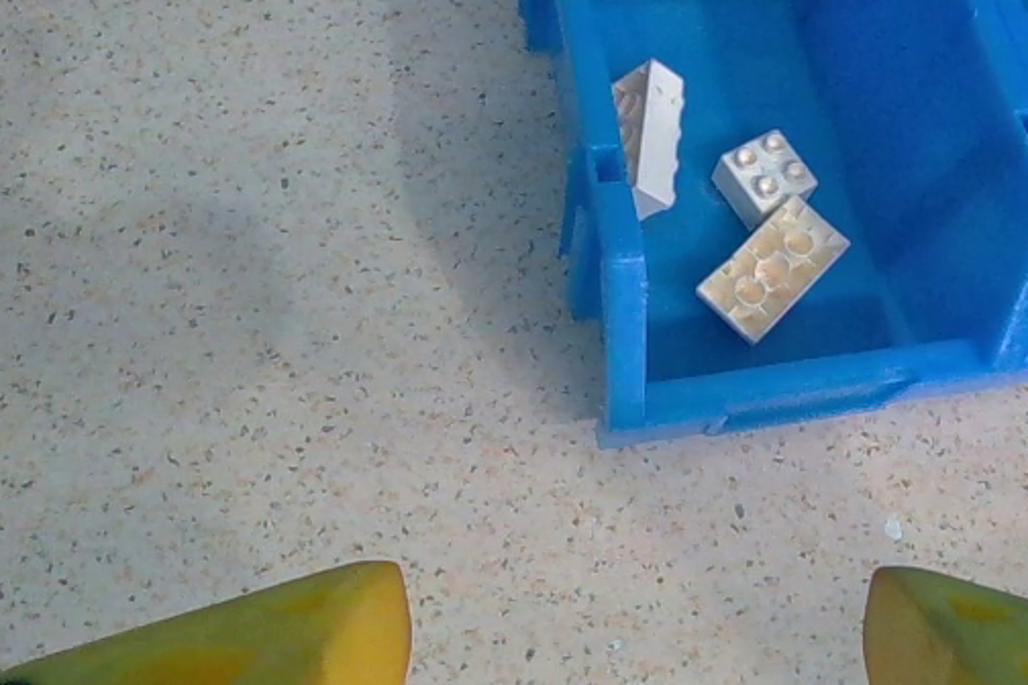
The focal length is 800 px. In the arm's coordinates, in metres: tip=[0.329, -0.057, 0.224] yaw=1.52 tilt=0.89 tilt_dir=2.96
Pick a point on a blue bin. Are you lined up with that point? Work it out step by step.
Blue bin: at (935, 3)
Where the gripper would land, going straight down: (545, 638)
Gap right in the picture: about 0.127 m
Gap up in the picture: about 0.218 m
Picture right, in the arm's axes = (cos(yaw), sin(yaw)) = (cos(1.52), sin(1.52)) = (0.051, 0.999)
Picture up, in the arm's axes = (-sin(yaw), cos(yaw)) = (-0.999, 0.051)
Move = gap right * picture right + gap up * picture up = 0.127 * (0.051, 0.999) + 0.218 * (-0.999, 0.051) = (-0.211, 0.138) m
Target = tip + move = (0.329, -0.057) + (-0.211, 0.138) = (0.118, 0.081) m
Length of the move = sqrt((-0.211)^2 + 0.138^2) = 0.252 m
Lined up (within 0.02 m)? 0.252 >= 0.02, so no
